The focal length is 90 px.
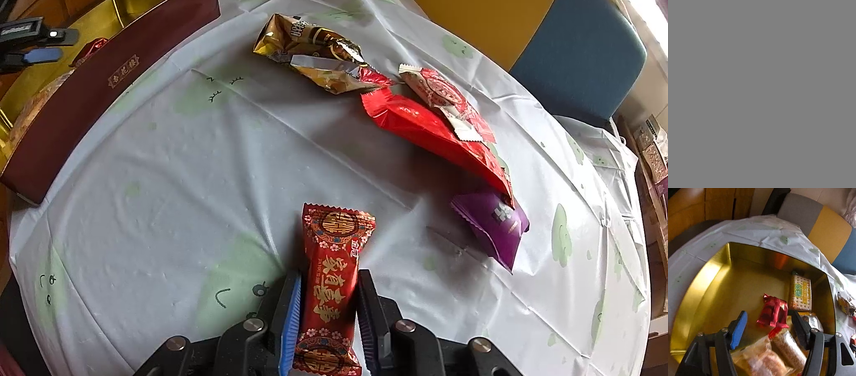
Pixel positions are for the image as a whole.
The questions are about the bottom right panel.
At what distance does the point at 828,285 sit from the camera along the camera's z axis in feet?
0.568

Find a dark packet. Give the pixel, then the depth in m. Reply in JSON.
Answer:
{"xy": [813, 322], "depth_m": 0.133}

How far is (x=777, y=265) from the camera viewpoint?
0.229 metres

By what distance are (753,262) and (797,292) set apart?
0.441 feet

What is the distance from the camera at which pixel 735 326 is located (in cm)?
7.8

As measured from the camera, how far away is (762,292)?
19.2 centimetres

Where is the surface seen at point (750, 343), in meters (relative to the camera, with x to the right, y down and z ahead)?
(-0.023, 0.107, 0.129)

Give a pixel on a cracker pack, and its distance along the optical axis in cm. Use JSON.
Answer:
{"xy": [801, 295], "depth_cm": 18.0}

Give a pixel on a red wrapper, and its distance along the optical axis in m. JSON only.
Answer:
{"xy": [773, 313], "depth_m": 0.141}

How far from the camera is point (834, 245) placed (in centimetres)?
61.1

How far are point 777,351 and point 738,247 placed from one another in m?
0.239

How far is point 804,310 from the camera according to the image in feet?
0.535

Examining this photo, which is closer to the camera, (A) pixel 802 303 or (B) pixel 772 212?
(A) pixel 802 303

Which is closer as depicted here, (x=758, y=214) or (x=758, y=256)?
(x=758, y=256)

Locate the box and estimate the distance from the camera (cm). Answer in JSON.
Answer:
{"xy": [702, 289], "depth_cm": 15.4}

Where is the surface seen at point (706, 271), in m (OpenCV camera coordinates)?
(-0.115, -0.025, 0.155)

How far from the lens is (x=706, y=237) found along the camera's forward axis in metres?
0.297

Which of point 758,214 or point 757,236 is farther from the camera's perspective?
point 758,214

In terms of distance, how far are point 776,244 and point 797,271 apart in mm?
152

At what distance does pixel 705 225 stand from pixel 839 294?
77.0 cm

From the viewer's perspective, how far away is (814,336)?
58 mm
